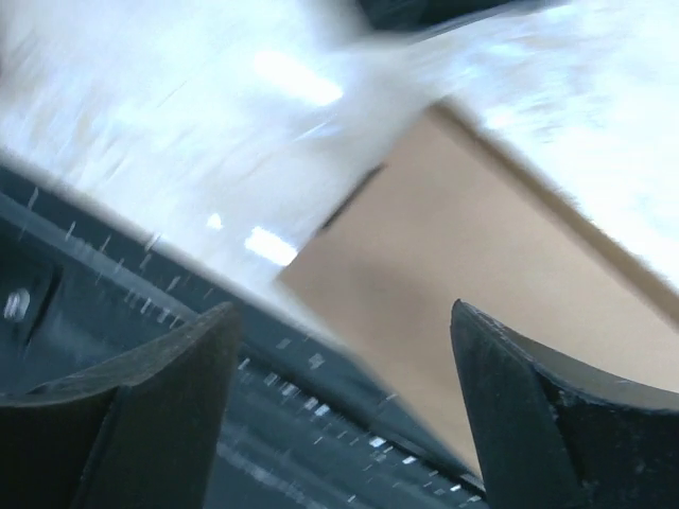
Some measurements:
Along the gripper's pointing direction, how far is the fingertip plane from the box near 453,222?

10.0 cm

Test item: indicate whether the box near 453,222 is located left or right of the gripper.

right

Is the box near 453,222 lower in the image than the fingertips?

no

